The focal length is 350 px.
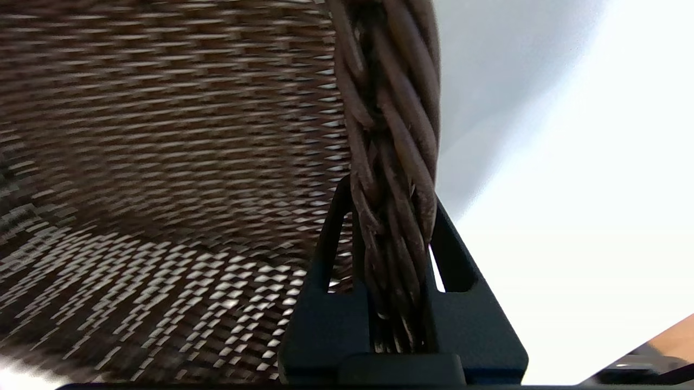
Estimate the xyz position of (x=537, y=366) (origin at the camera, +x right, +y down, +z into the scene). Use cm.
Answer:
(16.2, 14.5, 29.8)

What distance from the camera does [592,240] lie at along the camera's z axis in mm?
229

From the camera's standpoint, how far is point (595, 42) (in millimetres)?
174

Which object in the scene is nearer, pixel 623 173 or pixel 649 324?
pixel 623 173

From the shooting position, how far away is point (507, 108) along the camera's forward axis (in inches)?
7.84

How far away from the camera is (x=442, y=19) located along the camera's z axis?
183 mm

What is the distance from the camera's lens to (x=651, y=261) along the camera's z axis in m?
0.23

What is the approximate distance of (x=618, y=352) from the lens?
0.27 meters

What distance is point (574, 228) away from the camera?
22.7 centimetres

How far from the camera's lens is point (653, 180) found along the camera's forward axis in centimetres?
20.2

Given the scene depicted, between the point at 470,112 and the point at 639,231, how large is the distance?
0.13 metres

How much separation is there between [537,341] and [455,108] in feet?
0.68

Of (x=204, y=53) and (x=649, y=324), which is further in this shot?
(x=649, y=324)

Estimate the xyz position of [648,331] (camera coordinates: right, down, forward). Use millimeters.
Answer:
(220, 98, 255)

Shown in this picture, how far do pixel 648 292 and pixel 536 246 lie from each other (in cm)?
8.3

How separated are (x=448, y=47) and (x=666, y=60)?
105 mm

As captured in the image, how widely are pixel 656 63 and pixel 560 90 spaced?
0.137 ft

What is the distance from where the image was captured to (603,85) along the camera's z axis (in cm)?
18.3

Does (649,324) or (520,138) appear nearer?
(520,138)

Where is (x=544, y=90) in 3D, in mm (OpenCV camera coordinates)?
(107, -58, 190)

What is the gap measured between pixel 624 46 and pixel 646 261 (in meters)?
0.14
